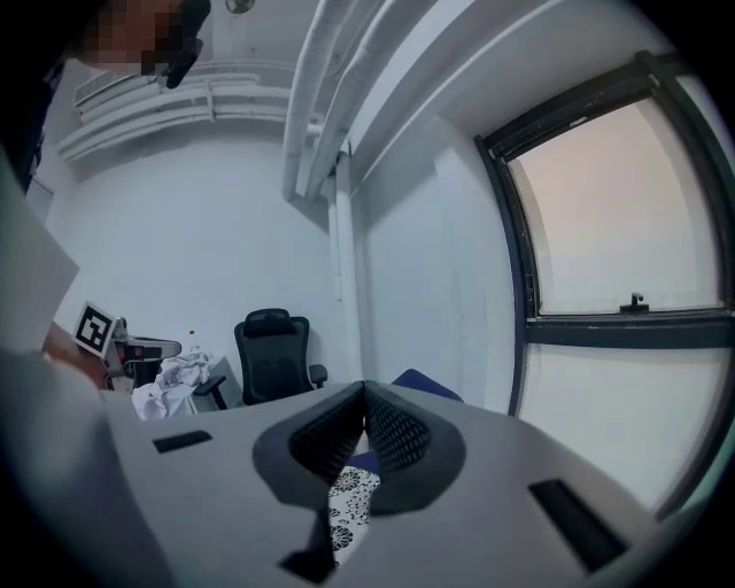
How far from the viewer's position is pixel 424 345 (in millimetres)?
704

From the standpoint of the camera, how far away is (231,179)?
1020mm

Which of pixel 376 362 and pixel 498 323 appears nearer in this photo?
pixel 498 323

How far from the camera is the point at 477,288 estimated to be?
469 mm

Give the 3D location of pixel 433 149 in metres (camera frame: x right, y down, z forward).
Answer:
(0.254, -0.575, 0.532)

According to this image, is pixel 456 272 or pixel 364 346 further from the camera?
pixel 364 346

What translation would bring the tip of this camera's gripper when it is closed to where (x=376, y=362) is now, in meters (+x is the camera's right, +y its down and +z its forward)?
(0.060, 0.371, 0.992)

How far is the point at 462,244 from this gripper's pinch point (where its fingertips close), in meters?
0.548

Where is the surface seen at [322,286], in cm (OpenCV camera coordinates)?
(-35.4, -8.6, 131.4)

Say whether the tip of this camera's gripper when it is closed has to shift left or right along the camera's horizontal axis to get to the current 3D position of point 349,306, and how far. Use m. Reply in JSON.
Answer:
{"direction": "left", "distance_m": 0.089}

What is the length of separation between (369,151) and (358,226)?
50.4 centimetres

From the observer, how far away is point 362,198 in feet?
3.711

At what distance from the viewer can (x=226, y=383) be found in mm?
929

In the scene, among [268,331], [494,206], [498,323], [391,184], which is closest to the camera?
[498,323]

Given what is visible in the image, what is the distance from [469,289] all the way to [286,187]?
1.349 metres

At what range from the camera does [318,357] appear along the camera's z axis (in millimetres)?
1274

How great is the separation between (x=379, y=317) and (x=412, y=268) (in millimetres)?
403

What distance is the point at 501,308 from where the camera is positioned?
1.606 ft

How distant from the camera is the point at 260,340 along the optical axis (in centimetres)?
101.1

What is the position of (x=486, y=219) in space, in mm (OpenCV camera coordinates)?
(398, -262, 491)

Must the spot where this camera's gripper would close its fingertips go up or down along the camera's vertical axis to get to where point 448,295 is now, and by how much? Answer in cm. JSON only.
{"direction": "up", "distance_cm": 6.0}

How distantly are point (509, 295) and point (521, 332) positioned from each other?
0.155 m

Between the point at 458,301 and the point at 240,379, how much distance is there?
1.423m

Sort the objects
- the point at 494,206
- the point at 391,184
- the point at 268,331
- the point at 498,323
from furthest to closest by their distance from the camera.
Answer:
the point at 268,331, the point at 391,184, the point at 494,206, the point at 498,323

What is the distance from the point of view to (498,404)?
484mm

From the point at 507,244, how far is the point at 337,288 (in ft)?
2.855

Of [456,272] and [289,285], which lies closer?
[456,272]
